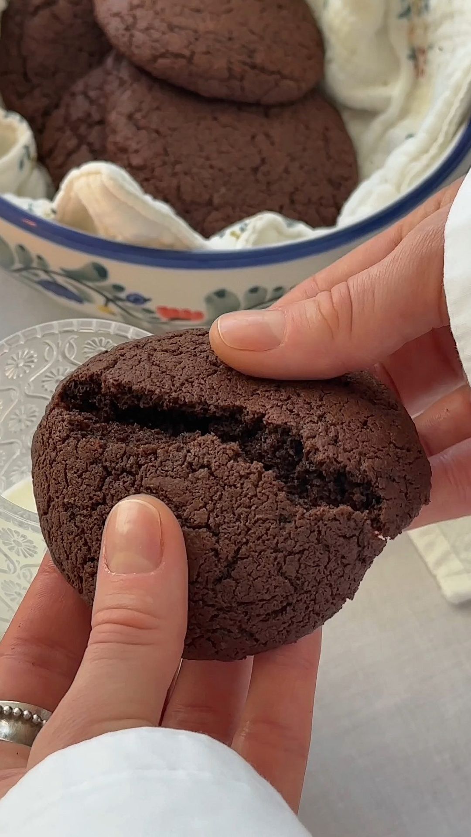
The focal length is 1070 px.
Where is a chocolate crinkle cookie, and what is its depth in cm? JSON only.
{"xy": [230, 485], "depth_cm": 23.6}
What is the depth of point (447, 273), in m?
0.249
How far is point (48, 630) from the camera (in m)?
0.293
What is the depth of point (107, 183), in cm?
33.0
